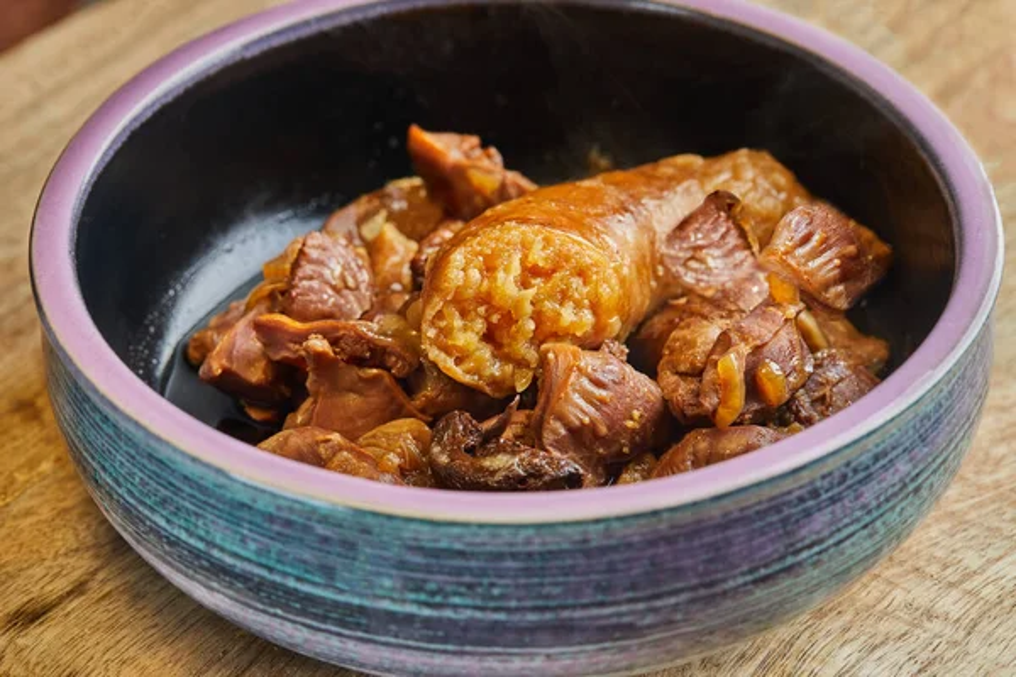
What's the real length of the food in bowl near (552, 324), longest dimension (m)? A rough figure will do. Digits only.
0.13

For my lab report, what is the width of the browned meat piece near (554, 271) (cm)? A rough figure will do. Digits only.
3

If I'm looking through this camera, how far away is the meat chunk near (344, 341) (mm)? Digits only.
364

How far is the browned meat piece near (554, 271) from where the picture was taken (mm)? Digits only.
354

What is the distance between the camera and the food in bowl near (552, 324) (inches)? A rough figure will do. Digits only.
14

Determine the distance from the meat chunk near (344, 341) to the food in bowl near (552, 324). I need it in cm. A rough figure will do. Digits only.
4

